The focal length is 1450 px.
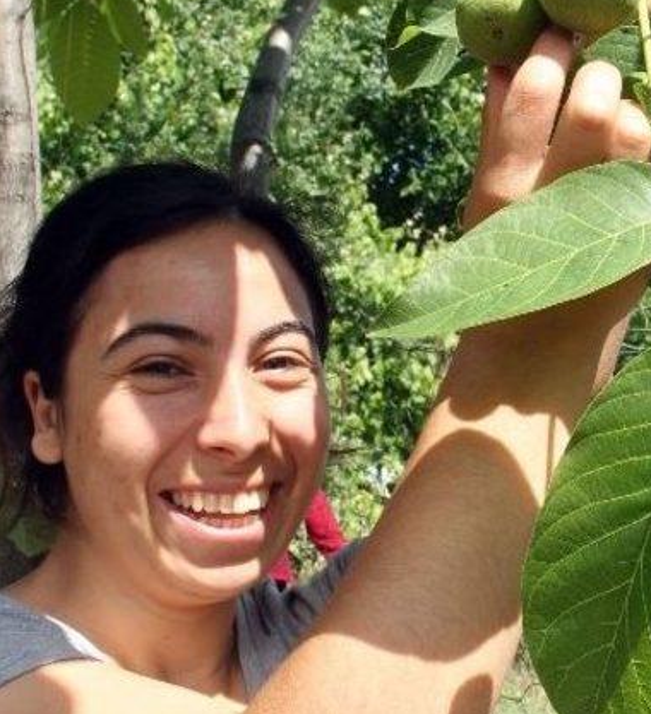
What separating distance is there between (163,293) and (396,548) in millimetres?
392

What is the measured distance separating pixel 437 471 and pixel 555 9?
300 mm

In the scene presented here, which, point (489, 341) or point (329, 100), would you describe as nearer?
point (489, 341)

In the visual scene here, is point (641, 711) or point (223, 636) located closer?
point (641, 711)

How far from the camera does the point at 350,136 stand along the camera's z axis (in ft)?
35.7

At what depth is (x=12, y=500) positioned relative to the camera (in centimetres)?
153

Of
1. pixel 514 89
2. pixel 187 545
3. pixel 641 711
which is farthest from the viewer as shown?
pixel 187 545

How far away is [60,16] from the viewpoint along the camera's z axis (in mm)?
2206

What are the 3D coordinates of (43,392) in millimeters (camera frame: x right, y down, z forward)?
(-265, 34, 1365)

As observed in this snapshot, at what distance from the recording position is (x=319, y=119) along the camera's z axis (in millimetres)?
10714

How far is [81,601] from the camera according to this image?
4.18 feet

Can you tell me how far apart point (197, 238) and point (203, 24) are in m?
10.0

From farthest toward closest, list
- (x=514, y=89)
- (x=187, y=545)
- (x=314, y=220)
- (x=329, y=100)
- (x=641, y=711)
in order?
(x=329, y=100) → (x=314, y=220) → (x=187, y=545) → (x=514, y=89) → (x=641, y=711)

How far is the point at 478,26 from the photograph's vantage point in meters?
0.94

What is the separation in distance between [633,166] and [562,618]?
249mm

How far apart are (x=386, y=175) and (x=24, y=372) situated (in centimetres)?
1067

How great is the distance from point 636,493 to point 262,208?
0.72 metres

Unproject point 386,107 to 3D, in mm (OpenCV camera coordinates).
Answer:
(486, -1998, 11590)

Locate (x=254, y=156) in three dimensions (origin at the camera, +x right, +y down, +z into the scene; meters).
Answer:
(-0.10, -0.28, 2.02)

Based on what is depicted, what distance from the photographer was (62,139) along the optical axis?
35.1 ft

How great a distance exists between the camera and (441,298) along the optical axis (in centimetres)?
75

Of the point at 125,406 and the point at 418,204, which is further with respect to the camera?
the point at 418,204

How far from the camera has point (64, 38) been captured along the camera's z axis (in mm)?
2192
